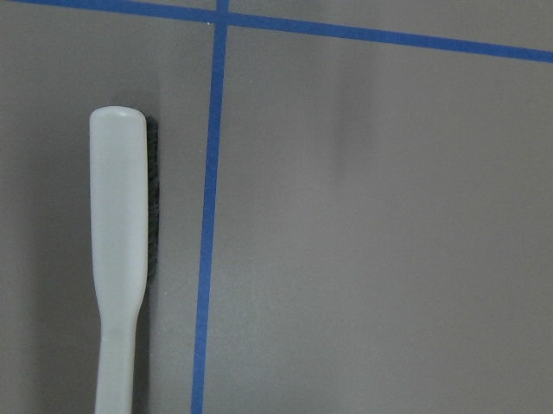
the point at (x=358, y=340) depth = 359 millimetres
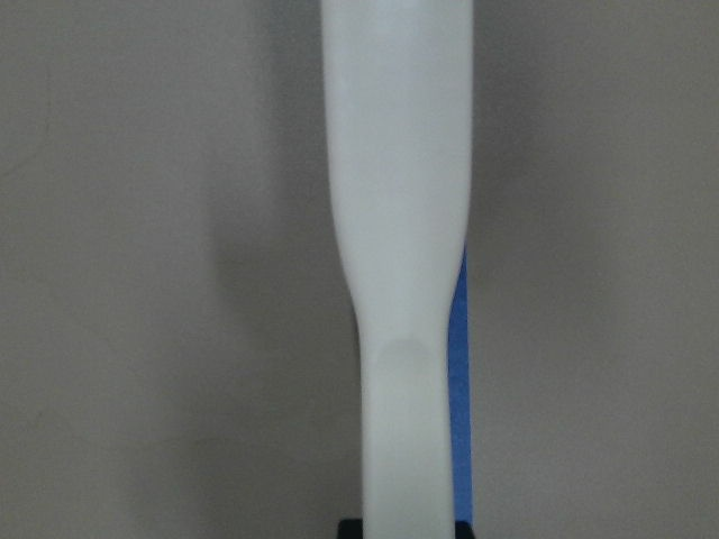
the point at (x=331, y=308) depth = 223 millimetres
